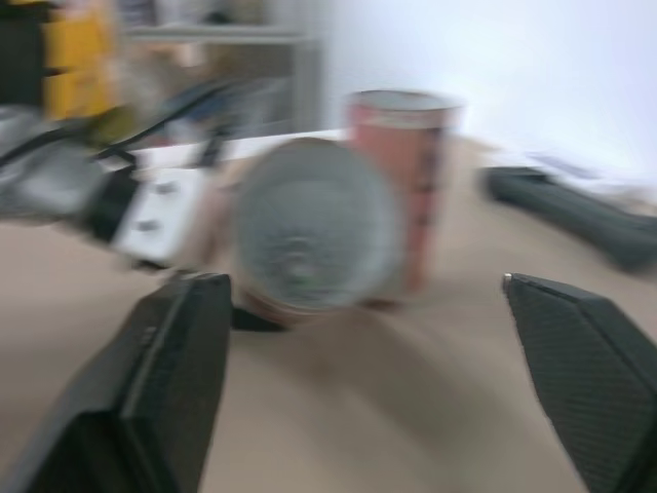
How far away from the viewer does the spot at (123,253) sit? Around 22.4 cm
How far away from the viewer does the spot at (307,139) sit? Around 19.5 cm
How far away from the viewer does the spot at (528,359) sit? Around 9.3 cm
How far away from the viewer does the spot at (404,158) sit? Around 27.3 cm
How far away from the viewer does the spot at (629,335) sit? Around 6.7 cm
